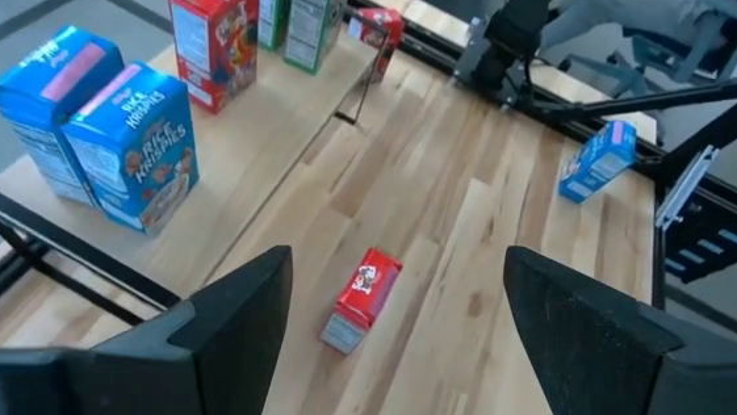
Question: depth check: moving the green cereal box seen at (323, 3) to the blue rectangular cardboard cereal box seen at (130, 129), does it go closer to the camera or farther from it?
Answer: closer

Question: In the picture, would the green cereal box seen at (323, 3) be moved right or left to get to the blue rectangular cardboard cereal box seen at (130, 129)?
Answer: left

Question: Considering only the image's vertical axis, to reach the blue rectangular cardboard cereal box seen at (130, 129), which way does the green cereal box seen at (323, 3) need to move?
Answer: down

Question: In which horizontal direction must the red box seen at (214, 7) be translated to be centred in the frame?
Answer: right

Question: Can you tell me if the blue rectangular cardboard cereal box seen at (130, 129) is narrow enough for a gripper that opens to 2 inches?
Answer: no

